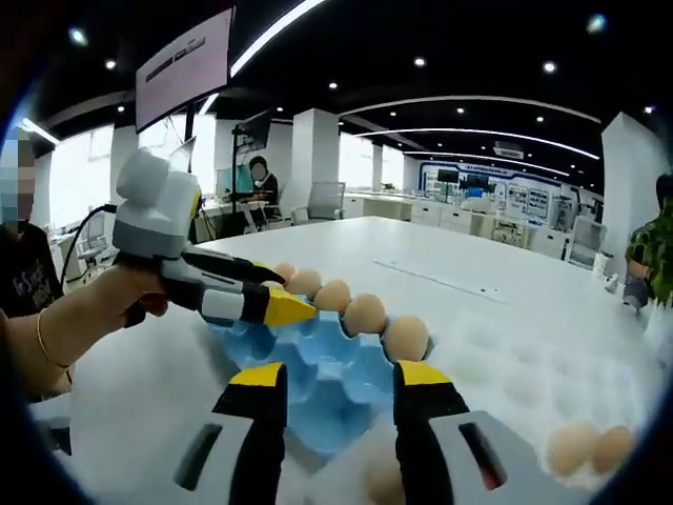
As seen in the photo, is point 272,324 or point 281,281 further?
point 281,281

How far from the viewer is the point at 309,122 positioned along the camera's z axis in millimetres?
3861

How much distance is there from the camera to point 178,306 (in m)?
0.263

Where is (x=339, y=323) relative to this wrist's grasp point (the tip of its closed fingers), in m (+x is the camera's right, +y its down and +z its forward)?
(-0.012, 0.003, 0.074)

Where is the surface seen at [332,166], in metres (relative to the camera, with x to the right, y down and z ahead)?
(-0.156, -2.065, 4.538)

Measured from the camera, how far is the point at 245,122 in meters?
1.568

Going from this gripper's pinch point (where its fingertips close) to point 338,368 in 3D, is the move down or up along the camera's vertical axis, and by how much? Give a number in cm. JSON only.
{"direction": "down", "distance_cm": 2.1}

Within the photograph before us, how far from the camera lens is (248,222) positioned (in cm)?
212.6

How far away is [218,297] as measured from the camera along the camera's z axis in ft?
0.461

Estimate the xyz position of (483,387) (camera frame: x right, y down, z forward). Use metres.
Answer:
(0.108, 0.095, 0.121)

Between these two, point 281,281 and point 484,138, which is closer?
point 281,281

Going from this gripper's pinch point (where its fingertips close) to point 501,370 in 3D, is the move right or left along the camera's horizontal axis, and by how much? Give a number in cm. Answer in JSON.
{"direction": "right", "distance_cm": 12.4}

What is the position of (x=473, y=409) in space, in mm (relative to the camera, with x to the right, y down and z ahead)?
(90, 100, 105)

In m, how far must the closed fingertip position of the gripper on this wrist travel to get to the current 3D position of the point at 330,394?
0.041

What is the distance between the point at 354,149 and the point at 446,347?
6.389m

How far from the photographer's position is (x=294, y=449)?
0.108 metres

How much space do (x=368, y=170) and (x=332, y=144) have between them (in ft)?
6.469

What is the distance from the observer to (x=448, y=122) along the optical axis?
398.6cm

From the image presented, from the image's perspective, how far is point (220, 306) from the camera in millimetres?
143

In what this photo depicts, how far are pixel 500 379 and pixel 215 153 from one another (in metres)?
5.235

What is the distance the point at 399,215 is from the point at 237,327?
3719 millimetres

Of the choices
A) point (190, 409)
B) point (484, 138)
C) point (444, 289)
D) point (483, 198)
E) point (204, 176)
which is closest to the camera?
point (190, 409)

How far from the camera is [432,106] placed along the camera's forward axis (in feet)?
11.228

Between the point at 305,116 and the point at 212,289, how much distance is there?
4886mm

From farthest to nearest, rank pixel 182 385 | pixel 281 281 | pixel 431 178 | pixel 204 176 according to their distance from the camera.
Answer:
pixel 431 178, pixel 204 176, pixel 281 281, pixel 182 385

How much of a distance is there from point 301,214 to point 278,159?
9.892 ft

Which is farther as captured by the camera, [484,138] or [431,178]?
[431,178]
